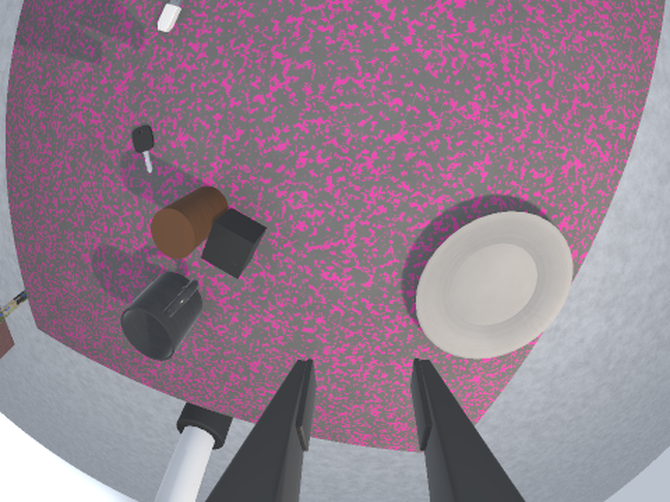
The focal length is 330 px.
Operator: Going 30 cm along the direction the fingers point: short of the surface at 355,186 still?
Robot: No
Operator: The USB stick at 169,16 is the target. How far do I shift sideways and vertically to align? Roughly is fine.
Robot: Jog 18 cm left and 20 cm up.
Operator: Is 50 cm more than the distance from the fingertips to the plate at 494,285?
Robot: Yes
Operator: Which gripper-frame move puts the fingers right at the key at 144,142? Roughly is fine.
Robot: About 22 cm left, 7 cm up and 21 cm forward.
